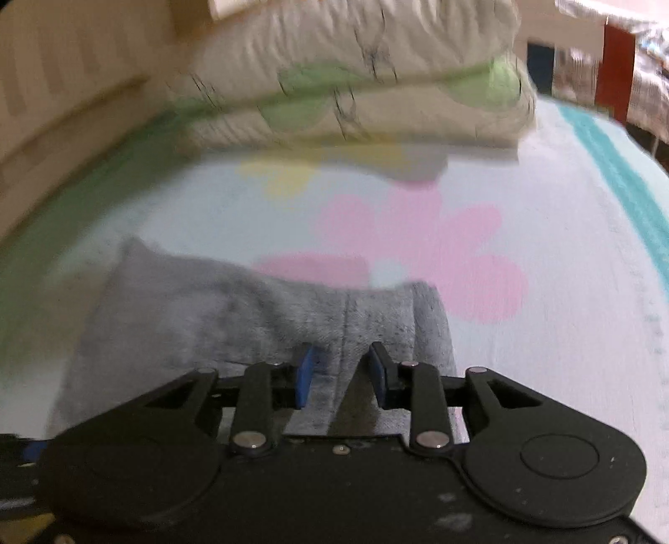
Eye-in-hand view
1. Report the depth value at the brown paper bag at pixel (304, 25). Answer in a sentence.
I don't see the brown paper bag anywhere in the frame.
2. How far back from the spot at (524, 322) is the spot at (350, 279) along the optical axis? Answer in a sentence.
My estimate is 5.8cm.
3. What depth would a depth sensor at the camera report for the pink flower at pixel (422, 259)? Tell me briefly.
Maybe 28.3cm.
